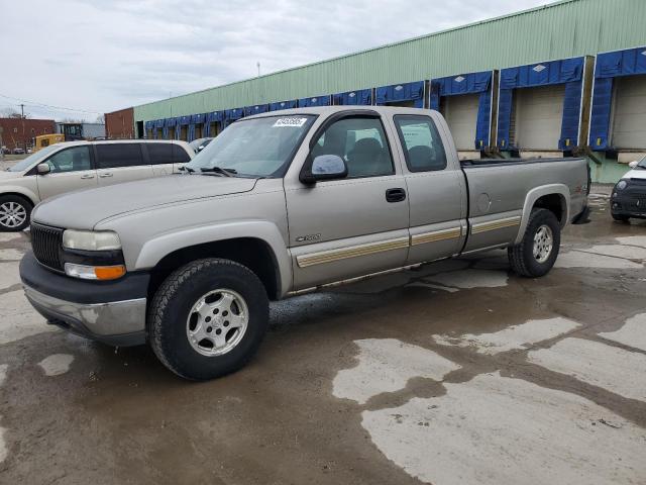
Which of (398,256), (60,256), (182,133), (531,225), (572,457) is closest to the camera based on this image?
(572,457)

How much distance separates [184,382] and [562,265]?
5284mm

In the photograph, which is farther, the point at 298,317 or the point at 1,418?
the point at 298,317

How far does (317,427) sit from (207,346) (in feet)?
3.48

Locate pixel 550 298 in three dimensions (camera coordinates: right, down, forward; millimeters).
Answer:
(2331, 574, 5371)

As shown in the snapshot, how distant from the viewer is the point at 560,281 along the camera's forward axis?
6035mm

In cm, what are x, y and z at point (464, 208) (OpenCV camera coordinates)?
(135, -32, 500)

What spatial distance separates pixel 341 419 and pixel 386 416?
0.26 metres

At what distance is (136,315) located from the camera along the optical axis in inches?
126

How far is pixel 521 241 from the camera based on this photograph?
229 inches

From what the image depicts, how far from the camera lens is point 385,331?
448 centimetres

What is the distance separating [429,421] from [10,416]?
8.19 feet

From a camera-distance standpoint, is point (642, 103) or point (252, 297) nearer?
point (252, 297)

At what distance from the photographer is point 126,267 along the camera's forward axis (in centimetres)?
316

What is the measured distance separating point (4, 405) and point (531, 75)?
19161mm

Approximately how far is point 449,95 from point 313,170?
770 inches

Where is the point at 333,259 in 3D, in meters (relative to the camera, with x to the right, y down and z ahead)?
(0.08, 0.13, 4.05)

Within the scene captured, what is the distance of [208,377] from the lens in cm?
353

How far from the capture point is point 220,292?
11.5ft

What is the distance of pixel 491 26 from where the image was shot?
19.9m

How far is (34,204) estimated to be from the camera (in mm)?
9664

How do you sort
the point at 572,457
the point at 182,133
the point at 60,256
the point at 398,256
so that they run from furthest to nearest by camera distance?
the point at 182,133, the point at 398,256, the point at 60,256, the point at 572,457
